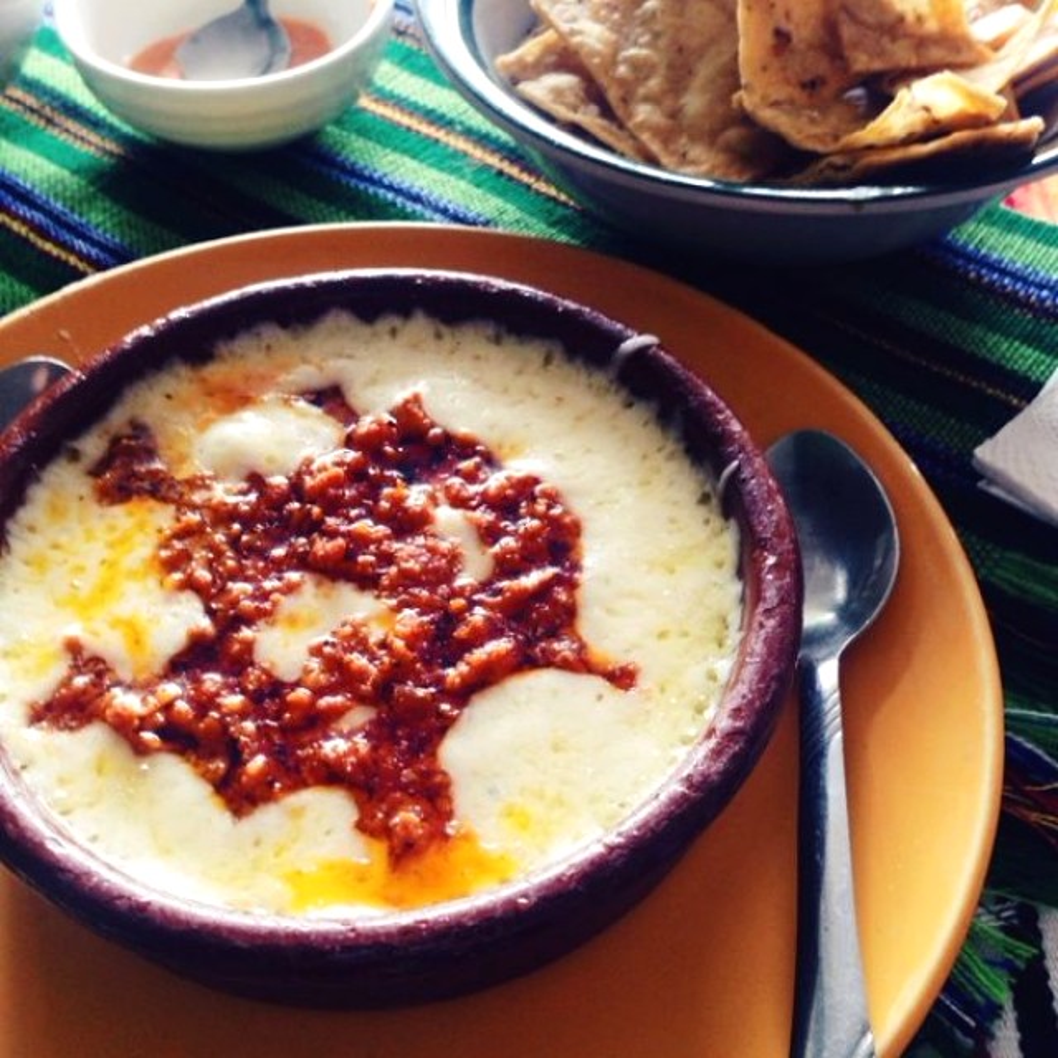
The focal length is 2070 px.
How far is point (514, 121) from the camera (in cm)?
46.0
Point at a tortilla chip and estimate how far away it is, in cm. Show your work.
Position in the image: (928, 154)
Endpoints: (789, 181), (1040, 131)
Apparent span = √((1040 − 789)² + (181 − 131)²) = 256 px
Physical span ≈ 5.5 cm
Depth = focal length × physical span ÷ apparent span = 2070 × 5.5 ÷ 256 = 44.5 cm
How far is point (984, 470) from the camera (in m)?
0.456
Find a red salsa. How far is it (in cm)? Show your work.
Position in the image: (359, 658)
Endpoints: (32, 718), (577, 539)
Apparent span = √((577 − 32)² + (718 − 539)²) = 574 px
Physical span ≈ 11.3 cm
Depth = focal length × physical span ÷ apparent span = 2070 × 11.3 ÷ 574 = 40.8 cm
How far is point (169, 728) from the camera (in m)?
0.393
